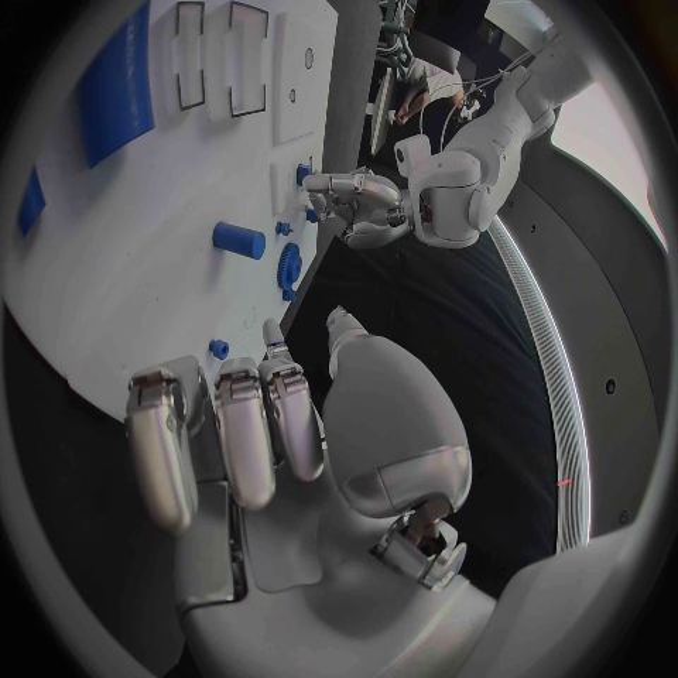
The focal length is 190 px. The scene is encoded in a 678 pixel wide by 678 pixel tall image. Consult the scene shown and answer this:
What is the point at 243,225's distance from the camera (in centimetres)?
14.9

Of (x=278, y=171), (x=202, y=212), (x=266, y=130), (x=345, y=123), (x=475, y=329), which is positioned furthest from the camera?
(x=475, y=329)

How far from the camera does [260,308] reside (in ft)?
0.79

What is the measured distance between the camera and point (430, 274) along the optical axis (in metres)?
1.13

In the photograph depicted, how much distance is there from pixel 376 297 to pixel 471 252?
1244 mm

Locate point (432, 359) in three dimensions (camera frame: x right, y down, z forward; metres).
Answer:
(0.487, 0.082, 0.858)

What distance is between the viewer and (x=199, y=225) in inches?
3.87

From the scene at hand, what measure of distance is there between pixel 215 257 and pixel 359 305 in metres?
0.84

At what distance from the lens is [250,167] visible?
13.1 cm

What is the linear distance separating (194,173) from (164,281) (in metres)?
0.05

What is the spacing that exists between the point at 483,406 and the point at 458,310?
492mm

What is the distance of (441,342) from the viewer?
0.91 metres

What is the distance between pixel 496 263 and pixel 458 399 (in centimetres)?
158.9

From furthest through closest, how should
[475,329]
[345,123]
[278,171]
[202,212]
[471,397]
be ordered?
[475,329]
[471,397]
[345,123]
[278,171]
[202,212]

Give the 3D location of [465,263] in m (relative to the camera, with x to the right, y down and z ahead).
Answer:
(1.090, -0.495, 1.309)

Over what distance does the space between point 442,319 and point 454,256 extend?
0.67 m

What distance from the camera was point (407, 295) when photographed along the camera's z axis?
1.01m

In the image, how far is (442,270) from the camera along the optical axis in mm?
1180

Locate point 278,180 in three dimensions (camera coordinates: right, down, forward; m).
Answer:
(-0.058, -0.137, 0.175)

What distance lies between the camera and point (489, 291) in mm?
1218

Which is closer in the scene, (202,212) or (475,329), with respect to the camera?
(202,212)

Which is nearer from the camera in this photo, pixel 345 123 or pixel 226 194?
pixel 226 194

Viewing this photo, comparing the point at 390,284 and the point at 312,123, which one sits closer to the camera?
the point at 312,123
